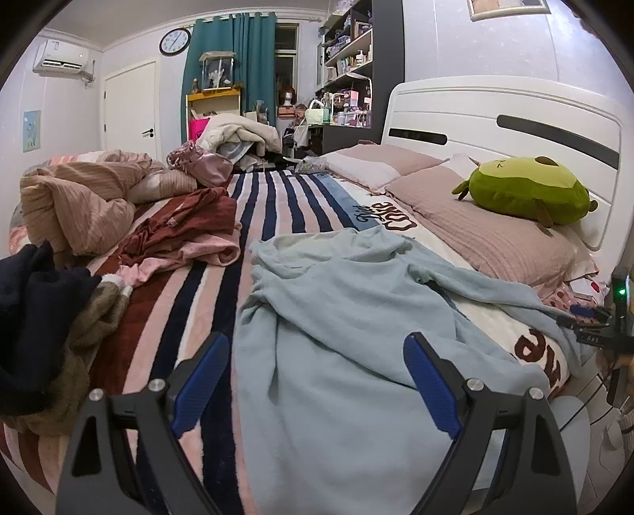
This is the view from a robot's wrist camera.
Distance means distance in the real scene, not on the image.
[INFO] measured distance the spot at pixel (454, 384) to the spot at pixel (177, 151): 112.5 cm
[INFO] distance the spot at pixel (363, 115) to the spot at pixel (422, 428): 198.6 cm
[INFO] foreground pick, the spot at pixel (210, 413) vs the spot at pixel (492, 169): the spot at pixel (210, 413)
